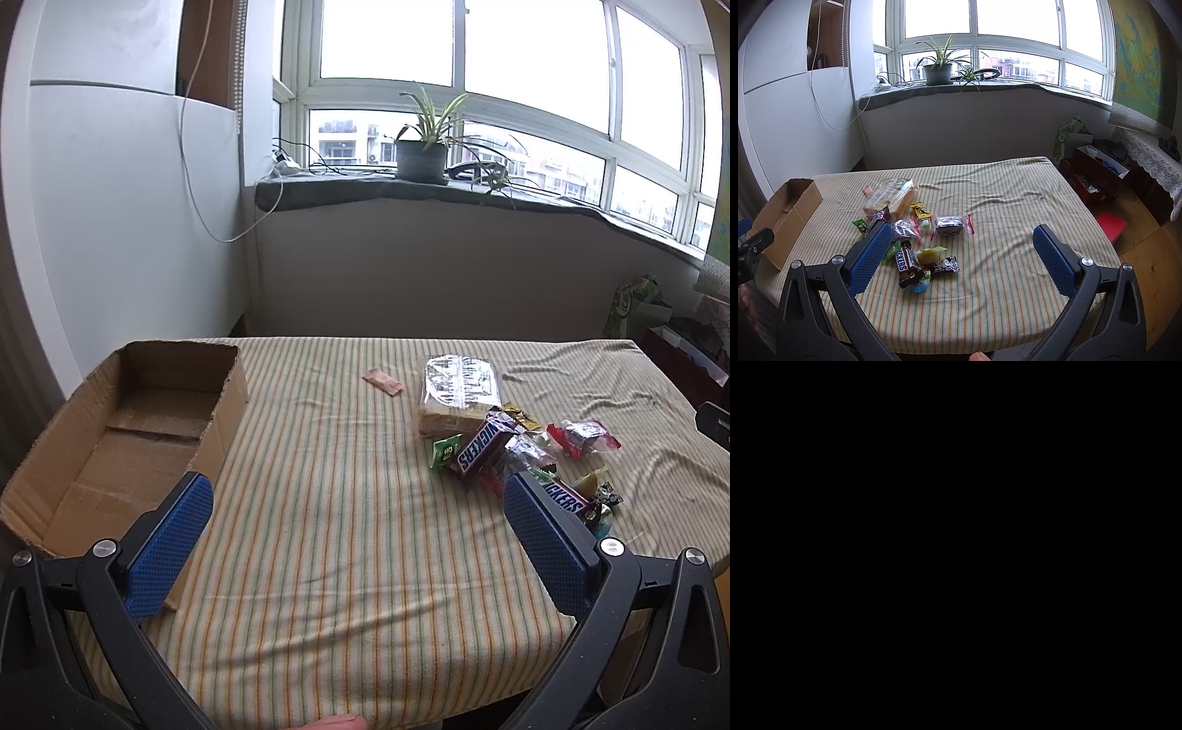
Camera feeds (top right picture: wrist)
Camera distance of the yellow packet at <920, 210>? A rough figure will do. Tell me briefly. 32 cm or so.
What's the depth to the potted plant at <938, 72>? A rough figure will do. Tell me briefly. Roughly 74 cm from the viewpoint.
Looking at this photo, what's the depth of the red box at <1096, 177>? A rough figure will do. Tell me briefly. Somewhere near 61 cm.
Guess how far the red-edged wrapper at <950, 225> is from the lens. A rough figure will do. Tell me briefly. 26 cm from the camera.
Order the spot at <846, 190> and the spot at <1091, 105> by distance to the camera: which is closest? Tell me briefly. The spot at <846, 190>, I think.
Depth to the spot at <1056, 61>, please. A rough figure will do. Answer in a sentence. Its depth is about 122 cm.
